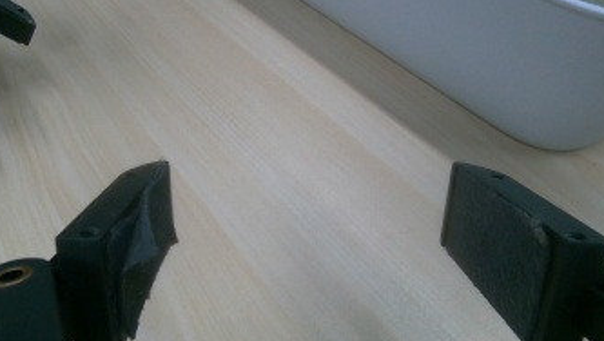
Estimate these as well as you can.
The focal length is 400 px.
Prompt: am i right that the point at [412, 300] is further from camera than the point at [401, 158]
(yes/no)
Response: No

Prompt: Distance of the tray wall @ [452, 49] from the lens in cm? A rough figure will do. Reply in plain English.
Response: That's 18 cm.

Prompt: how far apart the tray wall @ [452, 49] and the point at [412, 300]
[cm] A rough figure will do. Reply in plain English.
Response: roughly 11 cm

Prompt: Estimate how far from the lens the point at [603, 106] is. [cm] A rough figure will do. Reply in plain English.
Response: Depth: 16 cm.

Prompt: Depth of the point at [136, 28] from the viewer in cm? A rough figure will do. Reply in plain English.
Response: Close to 27 cm.

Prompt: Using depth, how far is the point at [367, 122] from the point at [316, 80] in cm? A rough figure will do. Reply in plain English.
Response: Around 4 cm.

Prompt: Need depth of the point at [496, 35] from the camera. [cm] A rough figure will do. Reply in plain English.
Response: The camera is 16 cm from the point at [496, 35].

